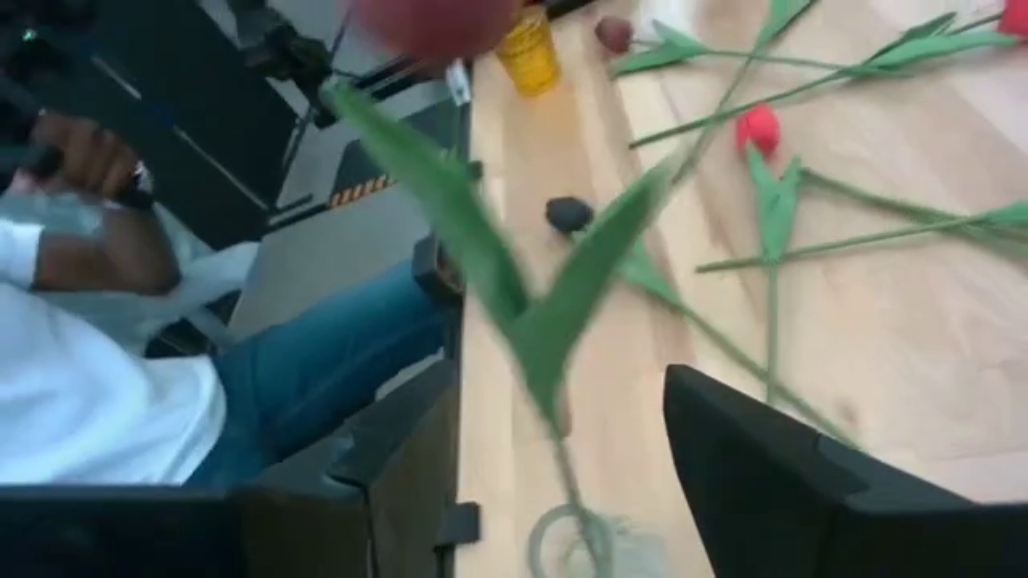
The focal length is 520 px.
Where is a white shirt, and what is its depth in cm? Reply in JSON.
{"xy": [113, 416], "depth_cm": 70.0}
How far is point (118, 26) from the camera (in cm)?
213.2
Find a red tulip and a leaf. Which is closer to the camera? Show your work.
Red tulip: at (758, 127), depth ≈ 41.3 cm
Leaf: at (434, 175), depth ≈ 10.9 cm
Depths: 10.9 < 41.3
Closer: leaf
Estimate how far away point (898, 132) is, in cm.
38.9
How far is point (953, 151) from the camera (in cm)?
36.2
